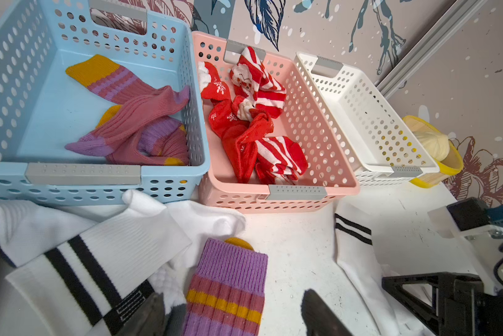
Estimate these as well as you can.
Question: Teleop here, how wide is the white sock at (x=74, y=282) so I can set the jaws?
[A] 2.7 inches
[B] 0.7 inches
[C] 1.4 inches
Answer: [A]

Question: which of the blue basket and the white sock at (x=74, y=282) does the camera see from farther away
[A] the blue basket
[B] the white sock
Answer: [A]

